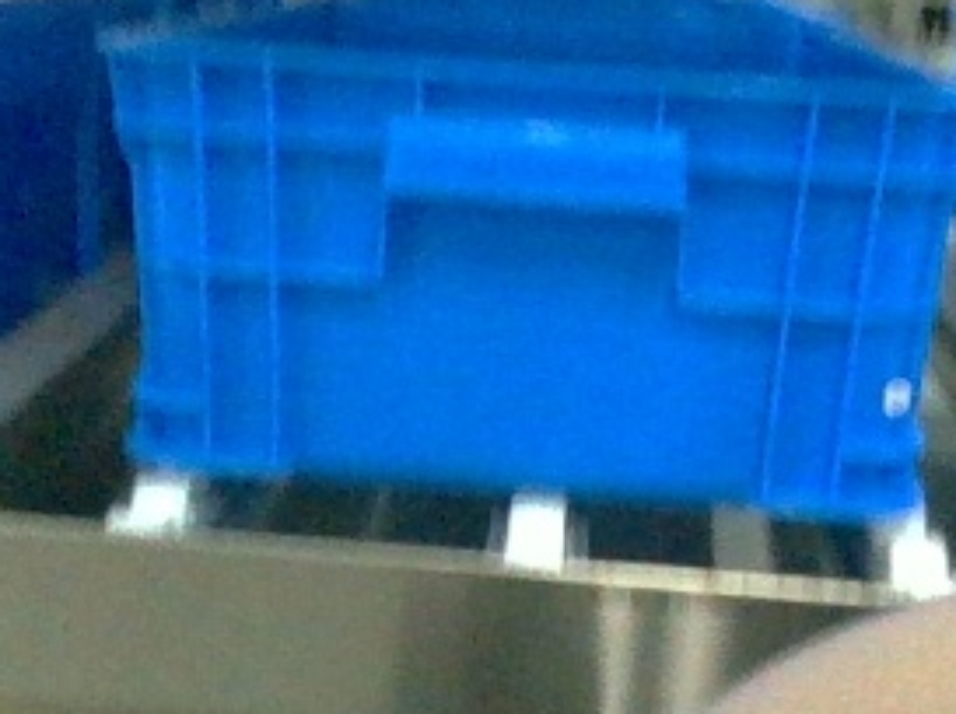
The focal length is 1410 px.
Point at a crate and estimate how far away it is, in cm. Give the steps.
Position in the image: (485, 232)
Edge pixels: (136, 208), (940, 266)
Apparent size = sqrt((940 - 136)^2 + (266 - 208)^2) = 806 px
Real size ≈ 28.8 cm
Distance from the camera = focal length * real size / apparent size = 1410 * 28.8 / 806 = 50.4 cm
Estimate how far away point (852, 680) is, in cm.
8.3
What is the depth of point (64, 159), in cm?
70.2
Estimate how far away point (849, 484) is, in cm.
53.8
